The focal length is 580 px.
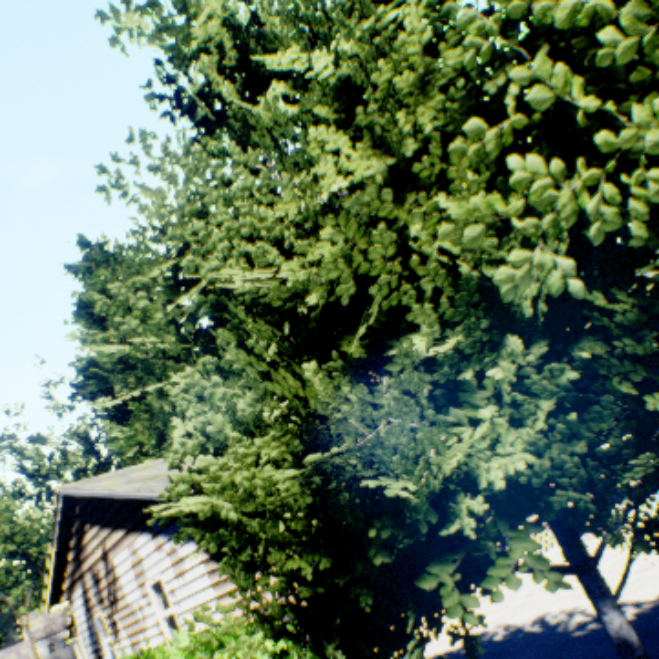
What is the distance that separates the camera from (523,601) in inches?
464

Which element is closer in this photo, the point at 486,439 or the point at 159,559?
the point at 486,439

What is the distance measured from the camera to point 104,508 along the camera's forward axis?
13.3 meters

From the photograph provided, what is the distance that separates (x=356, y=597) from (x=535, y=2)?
3791 millimetres

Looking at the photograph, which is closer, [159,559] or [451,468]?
[451,468]

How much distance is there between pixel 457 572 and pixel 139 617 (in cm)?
1188

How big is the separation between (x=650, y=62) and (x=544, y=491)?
6.63ft

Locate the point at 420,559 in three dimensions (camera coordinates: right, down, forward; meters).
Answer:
(0.57, 1.45, 3.54)

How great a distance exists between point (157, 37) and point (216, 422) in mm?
3436

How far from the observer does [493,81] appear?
3220mm

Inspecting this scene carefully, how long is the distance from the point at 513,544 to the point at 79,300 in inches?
1015

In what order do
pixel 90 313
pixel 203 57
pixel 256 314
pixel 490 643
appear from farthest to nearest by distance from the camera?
pixel 90 313 → pixel 490 643 → pixel 203 57 → pixel 256 314

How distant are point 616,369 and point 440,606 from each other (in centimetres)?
241

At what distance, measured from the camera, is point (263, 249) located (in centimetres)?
334

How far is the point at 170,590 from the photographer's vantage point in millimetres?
11162

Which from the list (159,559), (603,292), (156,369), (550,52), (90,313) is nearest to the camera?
(603,292)

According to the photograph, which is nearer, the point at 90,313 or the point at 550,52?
the point at 550,52

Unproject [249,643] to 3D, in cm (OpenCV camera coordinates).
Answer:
(-64, 249, 428)

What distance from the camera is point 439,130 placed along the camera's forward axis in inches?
139

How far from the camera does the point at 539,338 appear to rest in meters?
3.20

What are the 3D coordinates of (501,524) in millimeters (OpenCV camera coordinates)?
(958, 1114, 3247)

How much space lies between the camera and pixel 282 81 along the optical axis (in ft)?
15.6

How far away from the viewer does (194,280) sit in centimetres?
573
